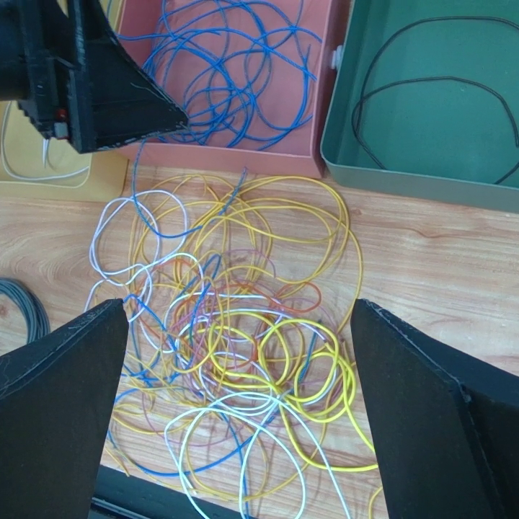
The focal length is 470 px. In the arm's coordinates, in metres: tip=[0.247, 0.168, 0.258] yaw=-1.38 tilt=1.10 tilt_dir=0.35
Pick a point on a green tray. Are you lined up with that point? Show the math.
Green tray: pixel (435, 125)
Where the gripper would land if lowered vertically: (329, 333)
Error right in the image ≈ 0.091 m
Error up in the image ≈ 0.167 m
Image right, in the arm's axes = (cos(yaw), sin(yaw)) = (cos(-1.38), sin(-1.38)) = (0.190, -0.982)
Image up, in the arm's axes = (-sin(yaw), cos(yaw)) = (0.982, 0.190)
Move = error right × image right + error up × image up = 0.091 × (0.190, -0.982) + 0.167 × (0.982, 0.190) = (0.181, -0.058) m
New position = tip + move = (0.247, 0.168) + (0.181, -0.058) = (0.428, 0.110) m
Distance to move = √(0.181² + (-0.058)²) = 0.190 m
Lined up (within 0.02 m)? 0.190 ≥ 0.02, so no
